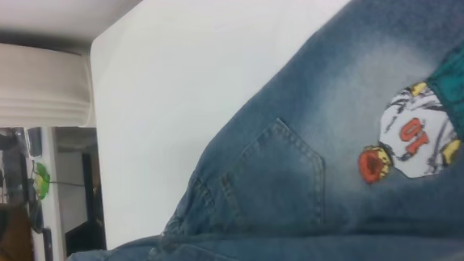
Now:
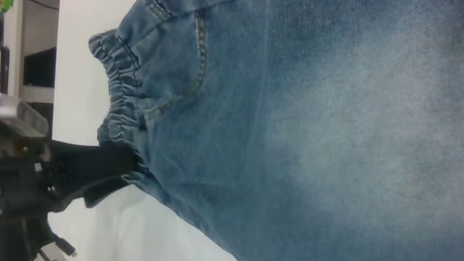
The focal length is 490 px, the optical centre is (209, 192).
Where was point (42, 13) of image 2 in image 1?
[74, 191]
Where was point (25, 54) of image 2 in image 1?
[65, 231]
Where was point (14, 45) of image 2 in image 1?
[54, 224]
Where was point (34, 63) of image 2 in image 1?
[75, 237]
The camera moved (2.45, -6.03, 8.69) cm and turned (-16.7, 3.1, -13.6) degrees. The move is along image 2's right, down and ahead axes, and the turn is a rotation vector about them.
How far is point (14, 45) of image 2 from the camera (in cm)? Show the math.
In image 1: (54, 224)
Lens distortion: small
With the camera's turn undone = (54, 224) rotated by (16.7, -3.1, 13.6) degrees = (32, 36)
Parallax in x = 32 − 14 = 18 px
Pixels from centre = 32 − 209 = -177 px
Depth = (focal length × move right − pixels from centre × move ahead) ÷ parallax = (490 × 2.45 − (-177) × 8.69) ÷ 18 = (1200.5 − (-1538.13)) ÷ 18 = 2738.63 ÷ 18 = 152.1 cm
